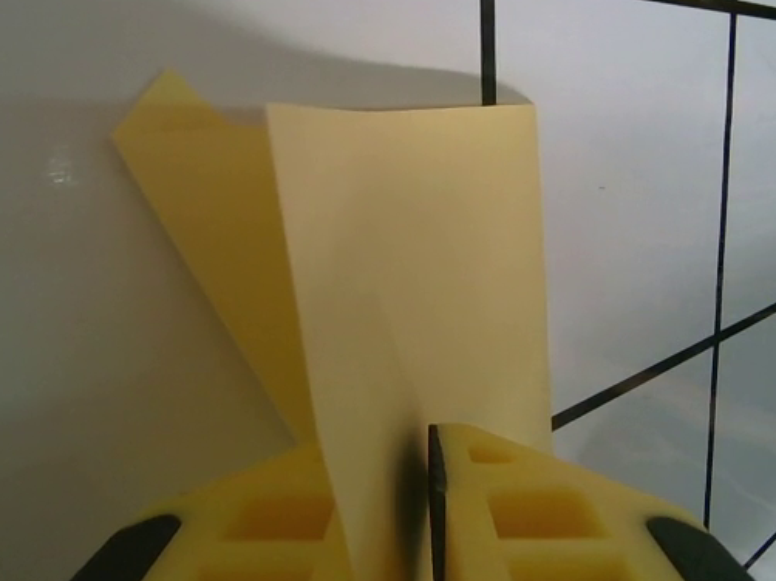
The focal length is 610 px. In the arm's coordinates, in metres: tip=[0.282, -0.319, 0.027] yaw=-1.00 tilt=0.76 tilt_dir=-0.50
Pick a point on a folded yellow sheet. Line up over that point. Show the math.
Folded yellow sheet: pixel (424, 255)
Going straight down, the gripper lands at: (349, 412)
Error right in the image ≈ 0.013 m
Error up in the image ≈ 0.027 m
Image right, in the arm's axes = (cos(yaw), sin(yaw)) = (cos(-1.00), sin(-1.00)) = (0.540, -0.841)
Image up, in the arm's axes = (-sin(yaw), cos(yaw)) = (0.841, 0.540)
Move = error right × image right + error up × image up = 0.013 × (0.540, -0.841) + 0.027 × (0.841, 0.540) = (0.030, 0.004) m
Goal = tip + move = (0.282, -0.319) + (0.030, 0.004) = (0.312, -0.315) m
Length of the move = √(0.030² + 0.004²) = 0.030 m
Lined up before the move (within 0.02 m)? 0.030 ≥ 0.02, so no
